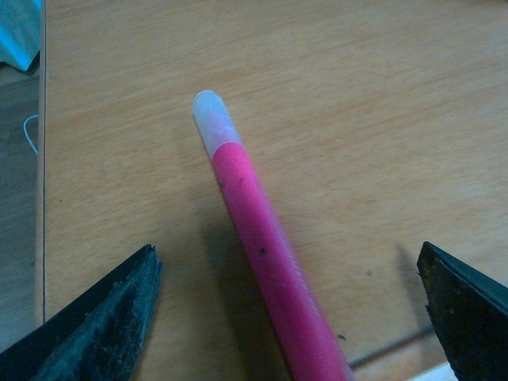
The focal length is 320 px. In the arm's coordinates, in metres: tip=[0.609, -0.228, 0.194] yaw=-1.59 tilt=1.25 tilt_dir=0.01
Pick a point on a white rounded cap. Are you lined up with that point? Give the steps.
White rounded cap: pixel (213, 121)
Going straight down, the gripper lands at: (286, 252)
Offset right in the picture ≈ -0.027 m
Offset up in the picture ≈ 0.057 m
Picture right, in the arm's axes = (cos(yaw), sin(yaw)) = (cos(-1.59), sin(-1.59)) = (-0.019, -1.000)
Picture up, in the arm's axes = (-sin(yaw), cos(yaw)) = (1.000, -0.019)
Move = offset right × picture right + offset up × picture up = -0.027 × (-0.019, -1.000) + 0.057 × (1.000, -0.019) = (0.058, 0.026) m
Target = tip + move = (0.609, -0.228) + (0.058, 0.026) = (0.667, -0.202) m
Length of the move = √(0.058² + 0.026²) = 0.064 m
Lined up (within 0.02 m)? 0.064 ≥ 0.02, so no
